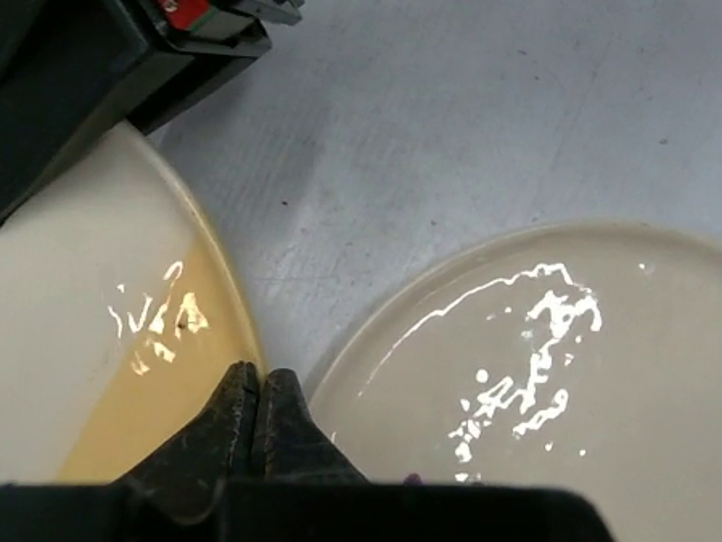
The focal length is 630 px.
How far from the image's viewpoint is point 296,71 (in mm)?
232

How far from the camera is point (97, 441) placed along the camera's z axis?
0.160 metres

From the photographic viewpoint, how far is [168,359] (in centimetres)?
15.8

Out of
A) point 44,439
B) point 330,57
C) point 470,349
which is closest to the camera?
point 44,439

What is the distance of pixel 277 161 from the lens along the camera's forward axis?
226 mm

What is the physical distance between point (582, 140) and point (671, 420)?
0.329ft

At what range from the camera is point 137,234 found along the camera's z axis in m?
0.158

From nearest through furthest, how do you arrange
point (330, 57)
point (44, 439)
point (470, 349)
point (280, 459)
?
point (280, 459) → point (44, 439) → point (470, 349) → point (330, 57)

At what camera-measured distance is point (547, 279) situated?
0.721 ft

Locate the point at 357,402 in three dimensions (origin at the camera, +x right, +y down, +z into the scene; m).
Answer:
(-0.001, 0.043, 0.207)

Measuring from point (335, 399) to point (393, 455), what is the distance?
26 mm

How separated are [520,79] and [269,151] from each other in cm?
9.4

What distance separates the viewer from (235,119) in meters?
0.227

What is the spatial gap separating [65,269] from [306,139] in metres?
0.101

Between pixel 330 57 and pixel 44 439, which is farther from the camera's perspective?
pixel 330 57

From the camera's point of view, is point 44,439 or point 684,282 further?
point 684,282

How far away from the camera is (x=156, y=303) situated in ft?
0.520

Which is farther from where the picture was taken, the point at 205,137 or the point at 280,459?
the point at 205,137

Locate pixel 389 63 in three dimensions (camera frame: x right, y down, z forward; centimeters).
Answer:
(1.0, -7.5, 23.6)

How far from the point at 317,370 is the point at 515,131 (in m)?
0.110

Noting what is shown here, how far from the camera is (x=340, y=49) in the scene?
23.5 centimetres

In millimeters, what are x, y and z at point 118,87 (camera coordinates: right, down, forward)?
(-50, -38, 128)

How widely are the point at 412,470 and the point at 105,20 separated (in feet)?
0.511
